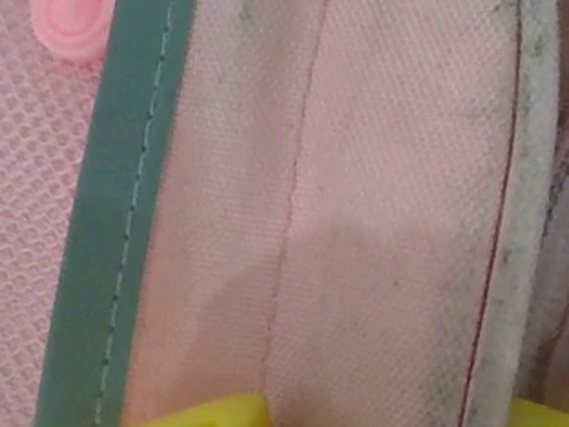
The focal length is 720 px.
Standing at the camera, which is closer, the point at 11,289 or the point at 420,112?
the point at 420,112

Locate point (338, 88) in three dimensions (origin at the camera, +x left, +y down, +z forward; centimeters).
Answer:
(-0.6, -1.5, 8.3)

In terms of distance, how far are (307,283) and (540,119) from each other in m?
0.032

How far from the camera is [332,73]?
0.276ft

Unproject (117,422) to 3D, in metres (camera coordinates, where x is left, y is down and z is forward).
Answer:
(0.024, 0.030, 0.106)

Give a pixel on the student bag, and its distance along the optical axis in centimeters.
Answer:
[393,52], 8.0 centimeters

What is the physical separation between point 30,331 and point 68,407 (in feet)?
0.051

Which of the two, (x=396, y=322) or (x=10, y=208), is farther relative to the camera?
(x=10, y=208)

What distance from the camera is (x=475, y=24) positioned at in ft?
0.245

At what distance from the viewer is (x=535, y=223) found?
0.070m

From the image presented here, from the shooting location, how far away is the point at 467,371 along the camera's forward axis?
0.239ft

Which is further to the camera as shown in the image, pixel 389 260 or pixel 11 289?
pixel 11 289

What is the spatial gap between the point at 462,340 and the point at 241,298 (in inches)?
1.15

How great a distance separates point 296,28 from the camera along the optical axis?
8.7 centimetres

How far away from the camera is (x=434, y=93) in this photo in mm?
76

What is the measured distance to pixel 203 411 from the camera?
0.086 m

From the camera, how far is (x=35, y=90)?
116 millimetres
